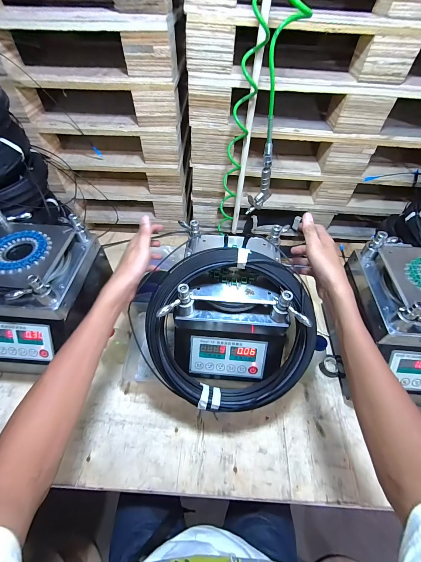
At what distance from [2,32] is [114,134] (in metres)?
0.34

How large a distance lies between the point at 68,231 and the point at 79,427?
0.43 metres

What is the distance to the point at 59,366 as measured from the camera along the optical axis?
1.070 ft

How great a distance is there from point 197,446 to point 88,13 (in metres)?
1.03

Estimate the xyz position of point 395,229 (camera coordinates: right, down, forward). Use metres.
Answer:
(0.622, -0.174, 0.833)

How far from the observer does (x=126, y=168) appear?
0.90m

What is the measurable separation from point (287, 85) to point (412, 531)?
2.878 ft

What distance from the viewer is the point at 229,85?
0.68 m

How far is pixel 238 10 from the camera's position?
1.875 feet

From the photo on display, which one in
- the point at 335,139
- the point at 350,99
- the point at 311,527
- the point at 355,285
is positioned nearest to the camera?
the point at 355,285

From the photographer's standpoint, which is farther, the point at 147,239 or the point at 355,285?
the point at 355,285

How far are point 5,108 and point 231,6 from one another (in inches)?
23.57

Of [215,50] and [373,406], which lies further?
[215,50]

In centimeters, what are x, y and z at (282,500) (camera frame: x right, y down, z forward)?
(13.9, 42.5, 48.0)

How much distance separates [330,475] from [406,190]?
0.97m

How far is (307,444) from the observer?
54.0cm

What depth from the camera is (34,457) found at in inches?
11.26

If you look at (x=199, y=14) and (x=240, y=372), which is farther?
(x=199, y=14)

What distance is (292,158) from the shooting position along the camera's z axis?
0.88 m

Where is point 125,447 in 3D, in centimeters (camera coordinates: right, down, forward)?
(-18.2, 35.5, 52.8)

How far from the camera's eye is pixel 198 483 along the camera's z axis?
495 millimetres

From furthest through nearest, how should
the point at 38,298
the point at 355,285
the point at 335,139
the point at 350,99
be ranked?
1. the point at 335,139
2. the point at 350,99
3. the point at 355,285
4. the point at 38,298

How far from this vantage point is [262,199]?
2.306 ft
